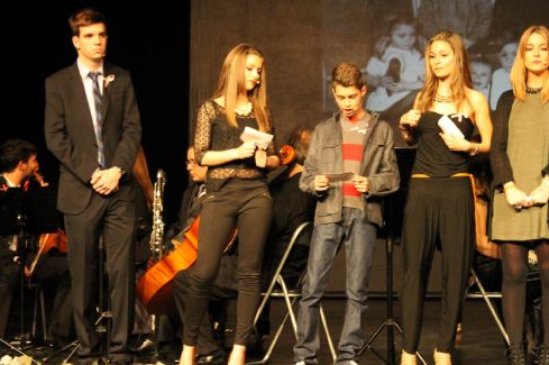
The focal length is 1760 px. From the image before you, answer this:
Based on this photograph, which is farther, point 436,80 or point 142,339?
point 142,339

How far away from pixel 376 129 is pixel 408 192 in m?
0.34

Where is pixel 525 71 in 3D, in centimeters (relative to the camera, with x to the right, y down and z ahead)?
(116, -51, 809)

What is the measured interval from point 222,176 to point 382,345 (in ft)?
8.18

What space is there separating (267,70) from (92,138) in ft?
23.9

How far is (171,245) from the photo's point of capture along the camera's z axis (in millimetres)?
9926

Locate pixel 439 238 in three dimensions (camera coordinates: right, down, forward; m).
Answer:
(0.76, 0.26, 8.08)

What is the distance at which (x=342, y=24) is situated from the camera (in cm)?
1526

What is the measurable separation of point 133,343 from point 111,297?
9.27 ft

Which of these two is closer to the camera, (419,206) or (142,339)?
(419,206)

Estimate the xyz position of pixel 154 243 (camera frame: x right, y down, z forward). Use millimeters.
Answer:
(-713, 360, 10440)

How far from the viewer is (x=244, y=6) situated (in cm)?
1553

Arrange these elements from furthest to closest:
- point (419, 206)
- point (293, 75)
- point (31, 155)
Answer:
point (293, 75) → point (31, 155) → point (419, 206)

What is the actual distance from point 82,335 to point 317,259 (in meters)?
1.15

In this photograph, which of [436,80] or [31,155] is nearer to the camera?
[436,80]

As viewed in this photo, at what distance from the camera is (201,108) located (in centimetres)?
841

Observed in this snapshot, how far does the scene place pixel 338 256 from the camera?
51.5 feet

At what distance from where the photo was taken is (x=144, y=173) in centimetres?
934

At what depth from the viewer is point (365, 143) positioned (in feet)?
27.3

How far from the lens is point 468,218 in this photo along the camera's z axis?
794 cm

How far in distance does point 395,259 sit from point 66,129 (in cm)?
737

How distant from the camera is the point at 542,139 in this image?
7898mm

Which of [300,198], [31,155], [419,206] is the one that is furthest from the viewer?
[31,155]
